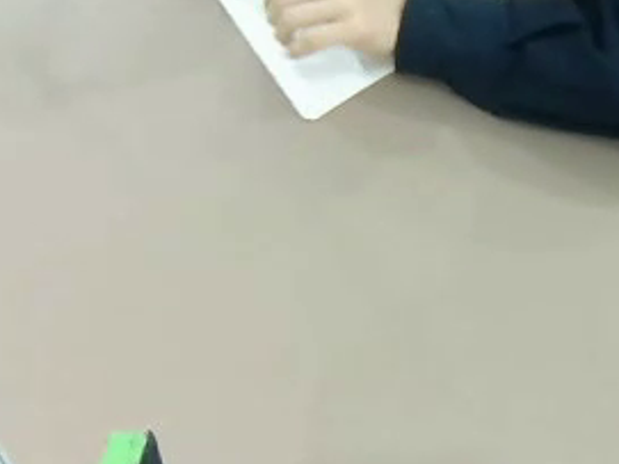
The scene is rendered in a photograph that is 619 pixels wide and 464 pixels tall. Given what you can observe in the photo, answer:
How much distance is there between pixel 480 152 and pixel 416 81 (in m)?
0.079

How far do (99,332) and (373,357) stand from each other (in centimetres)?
20.5

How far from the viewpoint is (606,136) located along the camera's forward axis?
59.8 cm

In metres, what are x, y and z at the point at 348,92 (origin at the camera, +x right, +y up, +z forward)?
(0.029, 0.109, 0.650)

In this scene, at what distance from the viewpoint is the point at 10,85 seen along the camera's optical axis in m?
0.686

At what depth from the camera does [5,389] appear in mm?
601

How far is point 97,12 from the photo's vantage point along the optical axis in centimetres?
70.1

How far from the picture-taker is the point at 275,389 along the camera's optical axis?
58.1cm

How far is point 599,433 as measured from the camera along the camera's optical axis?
1.789 ft

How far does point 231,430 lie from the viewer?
574 mm

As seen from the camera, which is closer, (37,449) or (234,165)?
(37,449)

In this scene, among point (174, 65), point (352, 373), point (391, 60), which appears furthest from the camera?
point (174, 65)

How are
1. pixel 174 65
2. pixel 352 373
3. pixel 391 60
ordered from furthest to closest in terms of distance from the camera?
pixel 174 65
pixel 391 60
pixel 352 373

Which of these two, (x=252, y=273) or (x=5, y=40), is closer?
(x=252, y=273)

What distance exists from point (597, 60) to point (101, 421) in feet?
1.444

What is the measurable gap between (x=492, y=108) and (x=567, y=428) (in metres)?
0.244

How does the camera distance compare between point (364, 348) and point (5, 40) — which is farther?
point (5, 40)

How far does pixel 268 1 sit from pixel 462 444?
1.178 feet

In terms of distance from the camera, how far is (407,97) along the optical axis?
64.4cm

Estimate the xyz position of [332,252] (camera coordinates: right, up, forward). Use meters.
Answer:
(0.016, -0.015, 0.609)

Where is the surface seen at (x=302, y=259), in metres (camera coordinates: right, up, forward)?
(-0.005, -0.020, 0.610)

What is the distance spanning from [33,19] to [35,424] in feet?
1.144

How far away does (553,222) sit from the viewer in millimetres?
599
